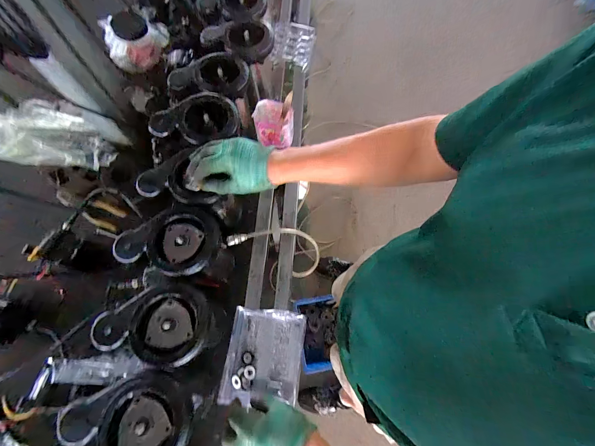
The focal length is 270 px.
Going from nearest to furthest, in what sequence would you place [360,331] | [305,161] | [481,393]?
[481,393]
[360,331]
[305,161]

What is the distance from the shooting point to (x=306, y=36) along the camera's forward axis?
32.55 inches

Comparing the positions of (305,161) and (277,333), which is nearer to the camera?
(305,161)

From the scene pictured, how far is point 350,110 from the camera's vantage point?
4.495ft

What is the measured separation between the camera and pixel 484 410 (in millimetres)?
196

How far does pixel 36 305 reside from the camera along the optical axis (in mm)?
543

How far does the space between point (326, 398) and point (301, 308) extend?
0.380m

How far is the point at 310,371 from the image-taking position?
1.092 metres

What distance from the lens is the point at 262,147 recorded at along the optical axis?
456 millimetres

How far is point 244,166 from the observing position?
1.390 ft

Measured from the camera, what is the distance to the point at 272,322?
1.822 feet

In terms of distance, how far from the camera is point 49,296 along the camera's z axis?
21.93 inches

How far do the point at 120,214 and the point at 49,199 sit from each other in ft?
0.527

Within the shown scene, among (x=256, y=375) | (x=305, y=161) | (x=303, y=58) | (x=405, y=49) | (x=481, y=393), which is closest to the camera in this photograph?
(x=481, y=393)

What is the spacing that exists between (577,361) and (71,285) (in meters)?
0.778

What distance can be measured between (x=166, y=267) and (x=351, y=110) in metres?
1.246

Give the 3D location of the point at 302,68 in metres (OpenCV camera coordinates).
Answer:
(0.015, -0.473, 0.813)

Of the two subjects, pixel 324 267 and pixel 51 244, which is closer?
pixel 51 244

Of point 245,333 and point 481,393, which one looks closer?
point 481,393

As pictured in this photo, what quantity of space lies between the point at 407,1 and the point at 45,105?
1.018 m

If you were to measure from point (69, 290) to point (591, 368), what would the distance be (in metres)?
0.788

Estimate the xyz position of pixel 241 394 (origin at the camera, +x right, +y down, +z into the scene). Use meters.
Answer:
(-0.106, 0.324, 0.501)

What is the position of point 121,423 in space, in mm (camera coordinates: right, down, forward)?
(-235, 267, 355)
